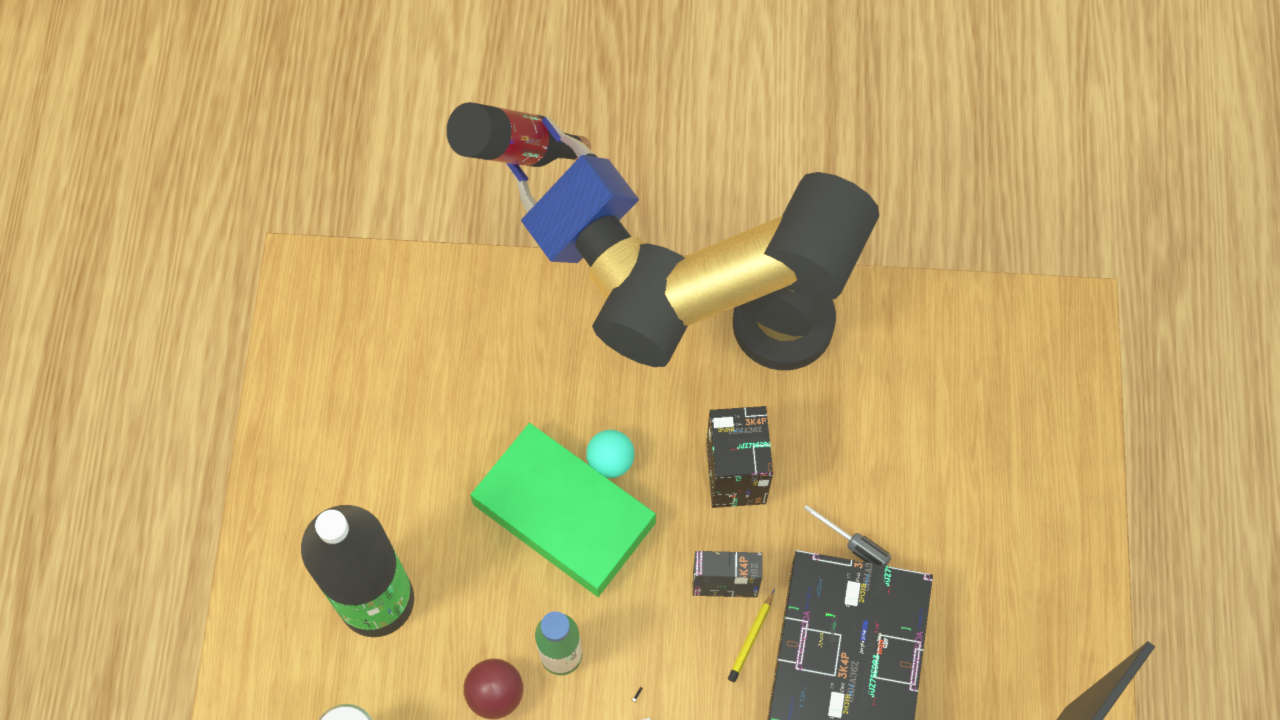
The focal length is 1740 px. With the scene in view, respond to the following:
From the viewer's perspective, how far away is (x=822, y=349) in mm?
2088

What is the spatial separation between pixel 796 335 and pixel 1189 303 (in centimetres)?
112.4

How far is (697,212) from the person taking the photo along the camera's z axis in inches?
115.11

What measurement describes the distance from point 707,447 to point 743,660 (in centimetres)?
25.3

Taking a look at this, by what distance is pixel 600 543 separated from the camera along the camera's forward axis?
1.983 m

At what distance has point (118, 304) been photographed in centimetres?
286.5

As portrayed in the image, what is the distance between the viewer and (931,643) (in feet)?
6.506

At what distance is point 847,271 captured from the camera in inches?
72.50

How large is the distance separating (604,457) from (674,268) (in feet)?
0.838

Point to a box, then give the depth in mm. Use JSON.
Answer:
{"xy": [739, 456], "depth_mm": 1938}

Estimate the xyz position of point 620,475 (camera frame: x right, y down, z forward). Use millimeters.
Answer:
(-23, 135, 2031)

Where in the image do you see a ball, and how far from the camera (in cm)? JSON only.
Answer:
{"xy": [493, 688], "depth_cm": 189.9}

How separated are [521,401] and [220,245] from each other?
3.327 feet

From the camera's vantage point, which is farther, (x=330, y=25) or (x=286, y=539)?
(x=330, y=25)

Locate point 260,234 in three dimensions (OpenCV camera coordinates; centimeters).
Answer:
(-63.5, -21.0, 291.1)

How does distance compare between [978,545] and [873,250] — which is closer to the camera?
[978,545]

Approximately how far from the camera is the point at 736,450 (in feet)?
6.366

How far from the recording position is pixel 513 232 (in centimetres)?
291.1

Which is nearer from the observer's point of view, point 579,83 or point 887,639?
point 887,639
